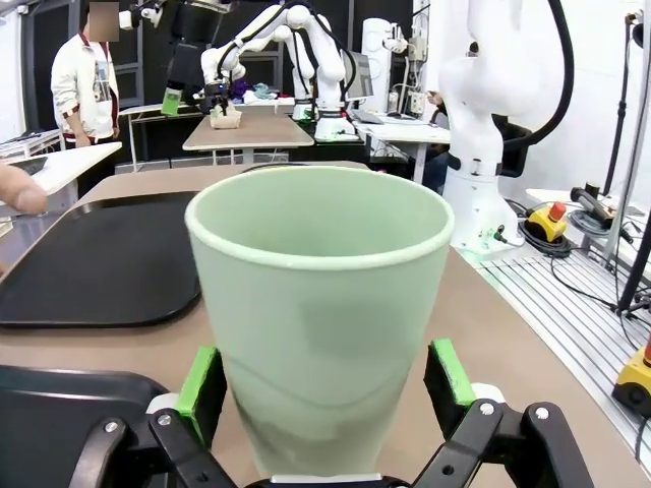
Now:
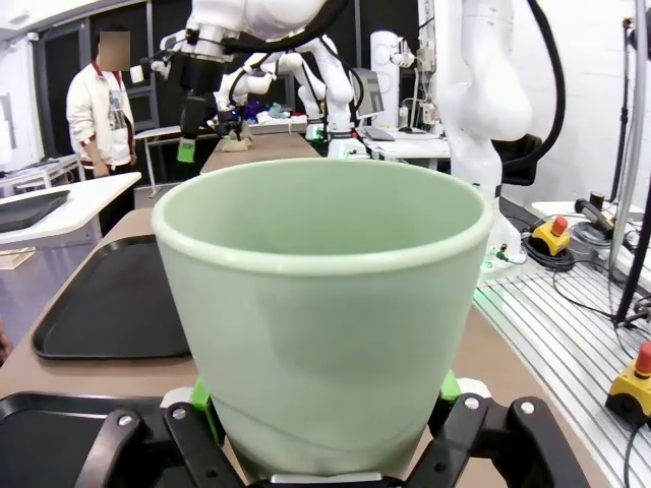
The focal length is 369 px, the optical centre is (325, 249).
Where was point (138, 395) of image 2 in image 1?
[103, 369]
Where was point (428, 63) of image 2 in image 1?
[420, 52]
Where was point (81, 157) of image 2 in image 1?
[64, 129]
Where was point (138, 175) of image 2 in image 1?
[119, 144]
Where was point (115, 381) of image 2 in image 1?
[77, 352]
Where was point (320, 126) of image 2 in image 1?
[308, 106]
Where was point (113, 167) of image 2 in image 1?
[95, 140]
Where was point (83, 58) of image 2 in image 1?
[72, 32]
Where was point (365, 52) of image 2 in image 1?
[357, 39]
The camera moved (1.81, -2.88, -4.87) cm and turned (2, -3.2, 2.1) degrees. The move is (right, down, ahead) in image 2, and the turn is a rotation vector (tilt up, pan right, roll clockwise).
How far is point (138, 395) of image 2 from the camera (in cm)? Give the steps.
In image 1: (103, 369)
Lens distortion: too large to triangulate
Depth by eye ≈ 29.6 cm
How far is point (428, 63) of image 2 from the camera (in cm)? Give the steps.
In image 1: (420, 52)
Lens distortion: too large to triangulate
Depth by eye ≈ 407.1 cm
